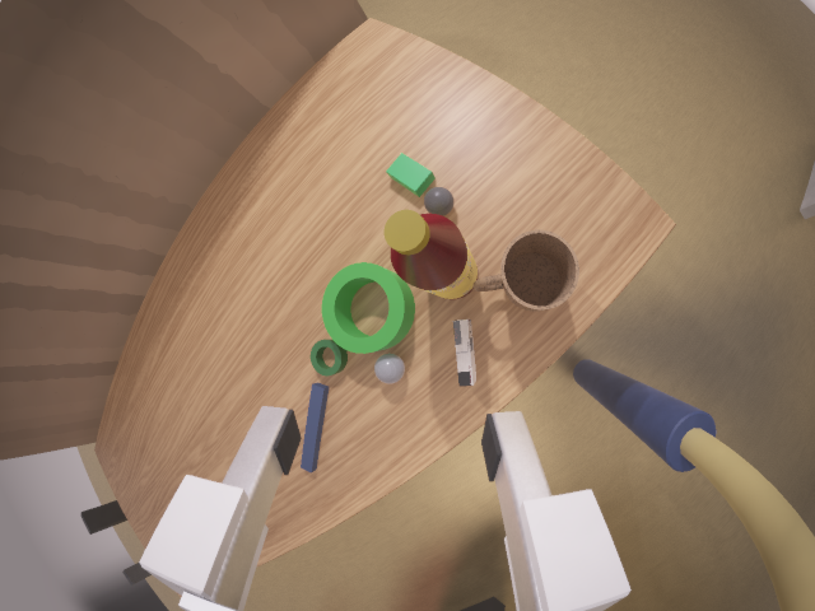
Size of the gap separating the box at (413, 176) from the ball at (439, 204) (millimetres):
15
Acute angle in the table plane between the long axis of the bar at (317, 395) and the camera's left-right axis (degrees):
77
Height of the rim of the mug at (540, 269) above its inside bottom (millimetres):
88
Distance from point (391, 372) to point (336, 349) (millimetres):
93
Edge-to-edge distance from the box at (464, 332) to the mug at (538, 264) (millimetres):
34
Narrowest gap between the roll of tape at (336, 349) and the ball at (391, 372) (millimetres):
52
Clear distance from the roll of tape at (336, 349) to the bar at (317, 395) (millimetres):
20
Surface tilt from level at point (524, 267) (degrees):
0
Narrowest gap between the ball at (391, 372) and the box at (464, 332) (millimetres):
72
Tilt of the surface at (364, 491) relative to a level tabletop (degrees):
0
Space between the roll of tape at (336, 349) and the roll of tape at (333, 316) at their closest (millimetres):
14
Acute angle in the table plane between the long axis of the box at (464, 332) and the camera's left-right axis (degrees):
84
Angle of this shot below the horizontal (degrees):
73
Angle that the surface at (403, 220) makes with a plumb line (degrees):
90
